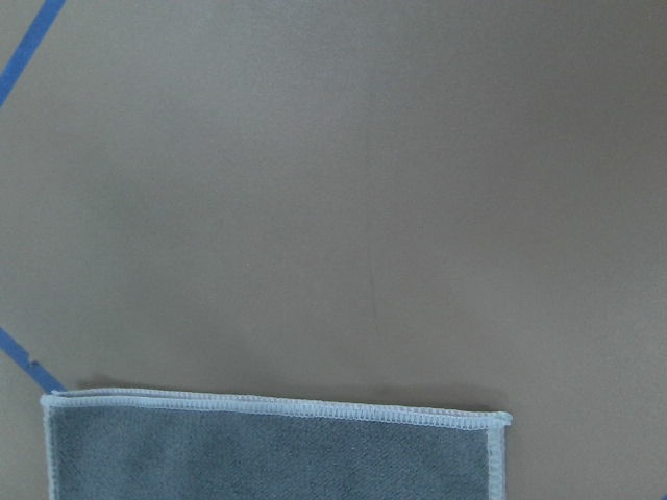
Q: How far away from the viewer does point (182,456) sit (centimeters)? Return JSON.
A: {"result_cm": 25.6}
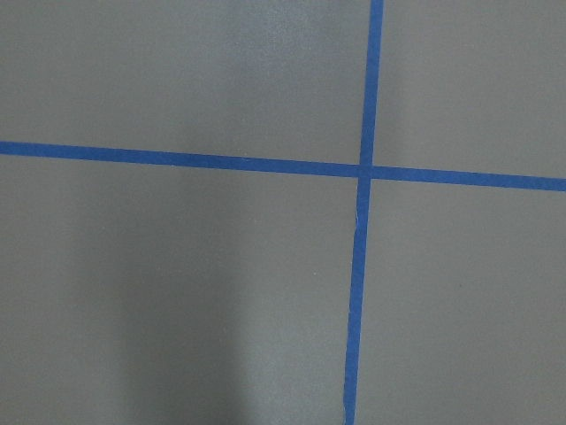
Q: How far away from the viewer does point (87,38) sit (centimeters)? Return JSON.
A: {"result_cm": 31.3}
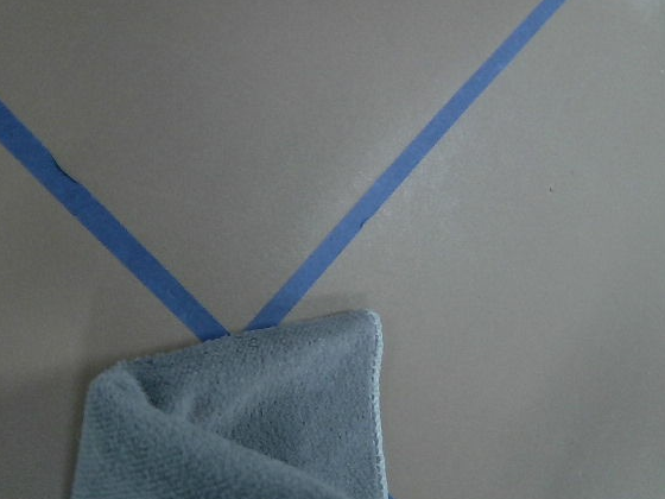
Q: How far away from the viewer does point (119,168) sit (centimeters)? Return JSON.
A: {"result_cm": 20.9}
